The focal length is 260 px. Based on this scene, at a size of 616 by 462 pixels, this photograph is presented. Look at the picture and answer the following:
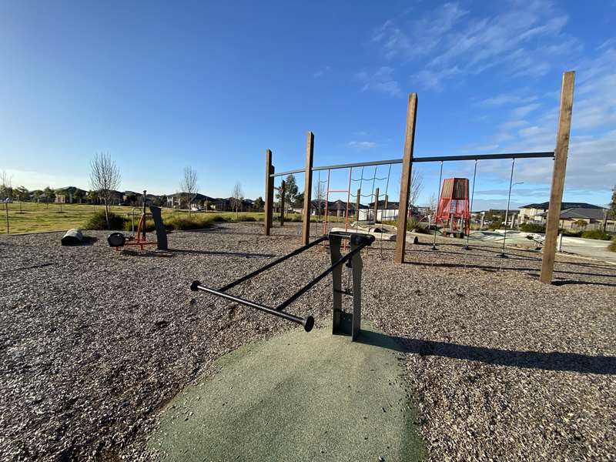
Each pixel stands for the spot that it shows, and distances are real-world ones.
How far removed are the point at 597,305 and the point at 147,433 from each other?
5371mm

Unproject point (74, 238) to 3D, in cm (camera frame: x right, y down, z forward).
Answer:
(-713, 22, 784)

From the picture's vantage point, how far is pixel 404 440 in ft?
4.69

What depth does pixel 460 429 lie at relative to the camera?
58.9 inches

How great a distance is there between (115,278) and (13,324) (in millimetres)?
1811

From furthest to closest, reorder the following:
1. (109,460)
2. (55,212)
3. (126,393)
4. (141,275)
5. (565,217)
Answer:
(565,217) → (55,212) → (141,275) → (126,393) → (109,460)

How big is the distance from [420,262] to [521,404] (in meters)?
4.53

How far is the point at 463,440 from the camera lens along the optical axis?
143 centimetres

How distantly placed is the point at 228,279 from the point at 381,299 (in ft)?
8.88

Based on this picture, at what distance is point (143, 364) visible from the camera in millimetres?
2090

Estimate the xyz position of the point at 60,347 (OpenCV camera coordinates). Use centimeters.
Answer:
(-223, 105, 232)

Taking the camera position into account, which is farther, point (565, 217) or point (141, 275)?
point (565, 217)

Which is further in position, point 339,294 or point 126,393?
point 339,294

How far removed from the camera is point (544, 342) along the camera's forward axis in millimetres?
2531

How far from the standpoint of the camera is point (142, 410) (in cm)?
162

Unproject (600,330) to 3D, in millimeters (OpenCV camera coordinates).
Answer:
(3186, 1087, 2799)

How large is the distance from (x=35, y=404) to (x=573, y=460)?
10.2ft

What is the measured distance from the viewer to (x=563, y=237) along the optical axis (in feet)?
52.7

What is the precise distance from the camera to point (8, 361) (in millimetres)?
2088

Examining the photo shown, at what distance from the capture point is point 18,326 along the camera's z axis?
2.68 metres

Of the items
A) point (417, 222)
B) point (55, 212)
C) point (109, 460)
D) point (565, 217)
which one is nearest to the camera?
point (109, 460)

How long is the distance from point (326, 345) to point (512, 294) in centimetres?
337
